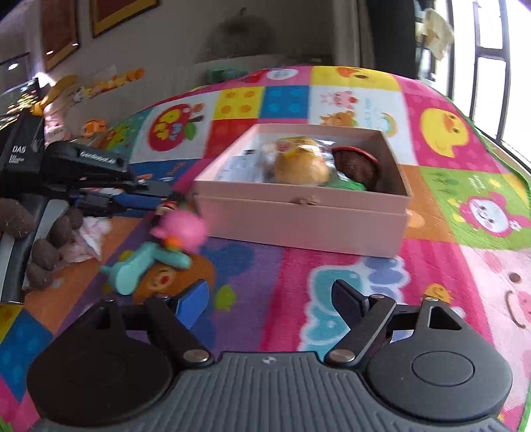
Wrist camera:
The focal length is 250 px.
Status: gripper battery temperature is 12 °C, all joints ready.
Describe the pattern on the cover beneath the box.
Bright patchwork with cartoon animals and dots
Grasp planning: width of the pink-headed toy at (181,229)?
approx. 0.048 metres
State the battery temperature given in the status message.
The battery temperature is 12 °C.
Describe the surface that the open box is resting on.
The box is on a flat surface covered with a colourful patchwork-style cover.
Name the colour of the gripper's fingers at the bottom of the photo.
Black
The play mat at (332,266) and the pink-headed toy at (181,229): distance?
approx. 0.145 metres
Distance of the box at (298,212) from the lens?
approx. 0.214 metres
